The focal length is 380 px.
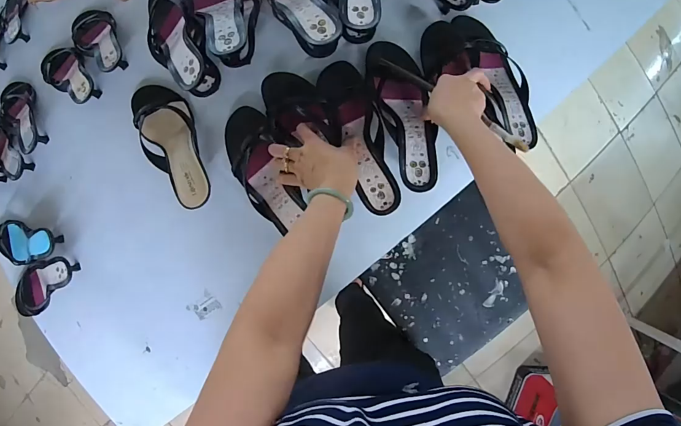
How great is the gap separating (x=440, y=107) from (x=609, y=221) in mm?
1311

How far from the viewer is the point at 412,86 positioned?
593 mm

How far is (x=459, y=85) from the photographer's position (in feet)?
1.579

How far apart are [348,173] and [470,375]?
122.8 centimetres

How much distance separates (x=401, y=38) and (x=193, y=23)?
1.115 ft

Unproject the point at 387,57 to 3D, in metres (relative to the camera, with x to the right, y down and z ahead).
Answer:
(0.078, -0.262, 0.591)

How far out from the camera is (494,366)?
1.348 meters

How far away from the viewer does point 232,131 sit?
1.912 feet

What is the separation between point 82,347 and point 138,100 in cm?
51.0

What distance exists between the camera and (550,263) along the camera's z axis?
12.10 inches

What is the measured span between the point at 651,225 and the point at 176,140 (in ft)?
6.104

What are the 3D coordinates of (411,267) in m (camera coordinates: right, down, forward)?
(0.128, 0.097, 0.670)

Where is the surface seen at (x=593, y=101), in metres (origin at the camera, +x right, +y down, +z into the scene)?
(1.064, -0.497, 1.279)

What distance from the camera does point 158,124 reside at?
591 mm

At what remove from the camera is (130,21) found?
0.583 metres

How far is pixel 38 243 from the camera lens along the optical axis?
1.798ft

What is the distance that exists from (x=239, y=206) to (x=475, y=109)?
38.9 cm

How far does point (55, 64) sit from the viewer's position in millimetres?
557
